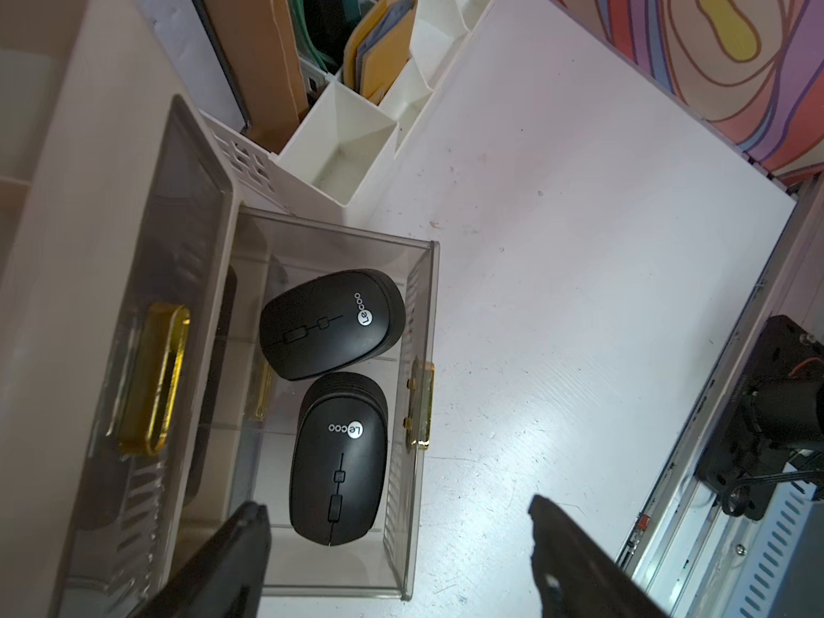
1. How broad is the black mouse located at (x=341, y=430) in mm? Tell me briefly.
Something like 58 mm.
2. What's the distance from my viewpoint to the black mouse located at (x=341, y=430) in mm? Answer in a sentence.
It's about 231 mm away.
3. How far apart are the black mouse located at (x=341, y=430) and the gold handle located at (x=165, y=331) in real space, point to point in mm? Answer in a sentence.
The distance is about 128 mm.
